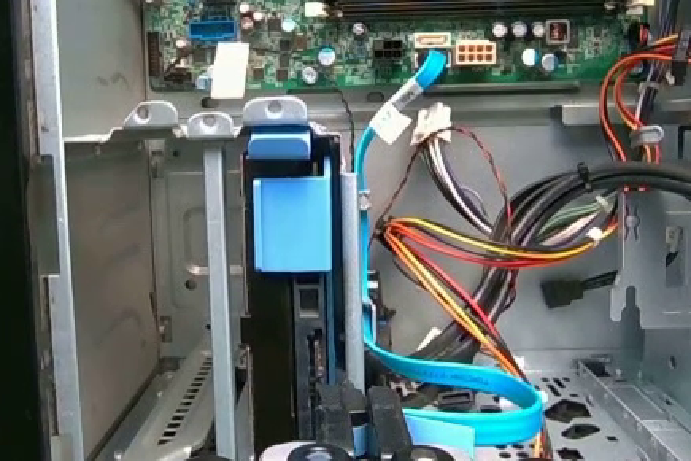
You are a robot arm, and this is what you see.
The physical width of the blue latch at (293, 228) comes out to 2.1 centimetres.
